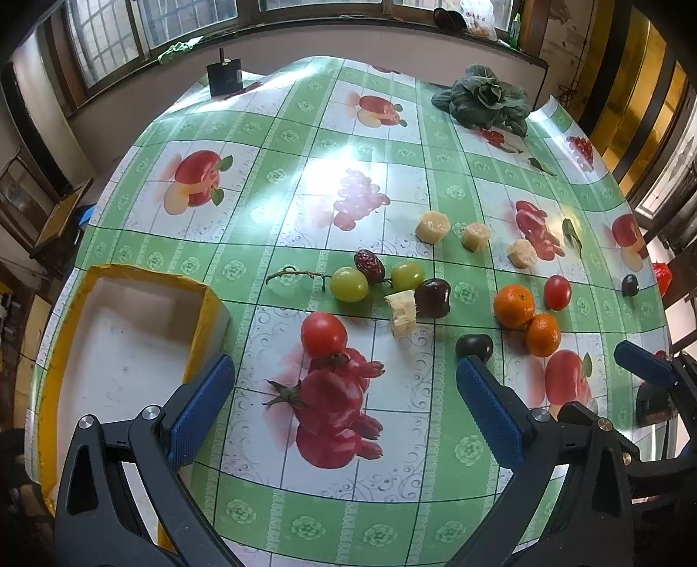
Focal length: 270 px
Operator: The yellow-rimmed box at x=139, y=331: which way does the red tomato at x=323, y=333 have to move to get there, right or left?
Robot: left
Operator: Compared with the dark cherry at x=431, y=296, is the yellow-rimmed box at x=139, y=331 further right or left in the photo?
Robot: left
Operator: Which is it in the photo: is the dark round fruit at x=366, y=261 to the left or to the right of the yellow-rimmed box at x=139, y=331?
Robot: right
